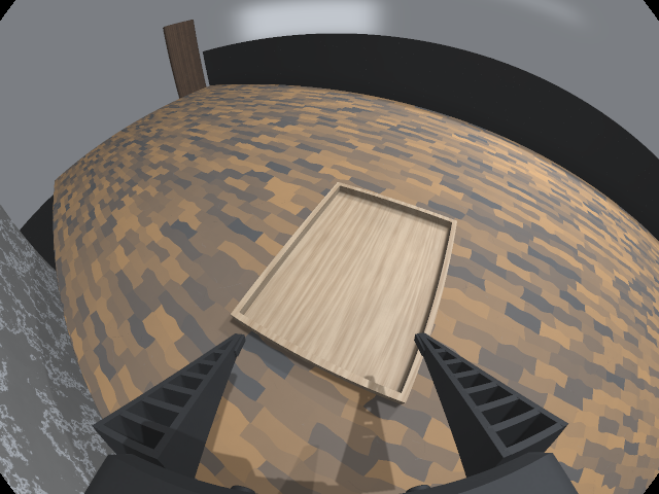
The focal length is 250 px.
offset fingertips→point (229, 401), gripper frame, all three axes
A rough figure will do. 7cm left, 7cm down and 1cm forward from the fingertips.
Is the tray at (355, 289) to the gripper's left or to its right? Looks like right.
can u tell if point (555, 273) is left or right of gripper right
Calculate the tool-frame translation, excluding approach, that aligns the gripper with point (289, 347). A rough figure will do. Just 3cm left and 3cm down.
